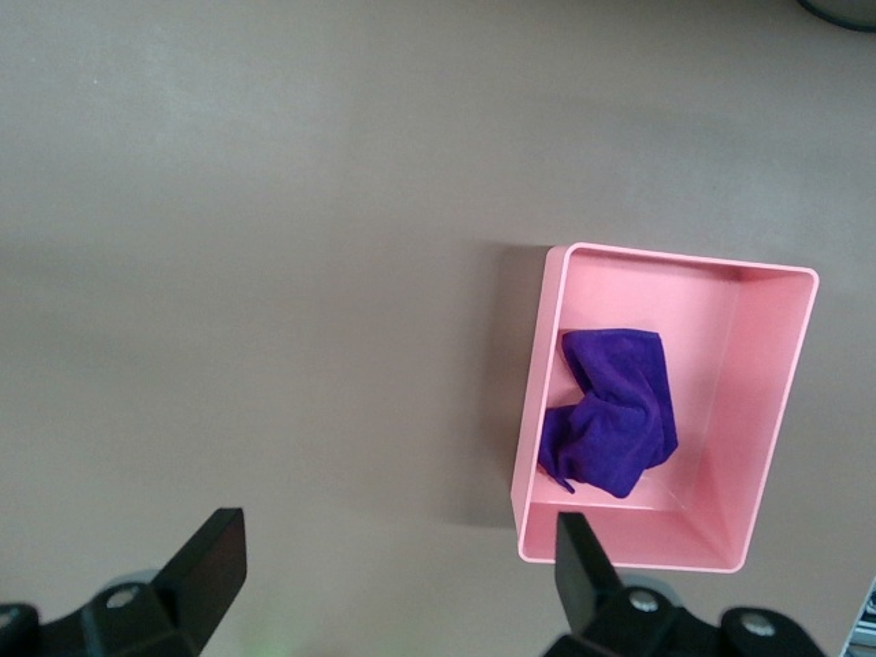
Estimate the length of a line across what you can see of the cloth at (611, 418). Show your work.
Physical size ≈ 17.5 cm
Edges: (603, 488), (622, 328)
Size in pixels = sqrt((622 - 603)^2 + (488 - 328)^2) = 161 px
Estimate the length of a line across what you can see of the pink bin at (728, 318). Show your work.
Physical size ≈ 33.3 cm
Edges: (637, 567), (684, 256)
Size in pixels = sqrt((684 - 637)^2 + (567 - 256)^2) = 315 px
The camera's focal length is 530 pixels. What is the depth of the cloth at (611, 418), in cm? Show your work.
Depth = focal length * physical size / size in pixels = 530 * 17.5 / 161 = 57.6 cm
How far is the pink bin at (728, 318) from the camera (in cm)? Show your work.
Depth = focal length * physical size / size in pixels = 530 * 33.3 / 315 = 56.0 cm
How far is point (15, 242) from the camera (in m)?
0.536
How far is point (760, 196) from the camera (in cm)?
56.5
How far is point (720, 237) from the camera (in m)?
0.572
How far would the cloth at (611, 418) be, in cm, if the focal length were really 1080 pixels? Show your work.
Depth = focal length * physical size / size in pixels = 1080 * 17.5 / 161 = 117.4 cm
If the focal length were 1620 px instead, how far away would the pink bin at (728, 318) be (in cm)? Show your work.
Depth = focal length * physical size / size in pixels = 1620 * 33.3 / 315 = 171.3 cm
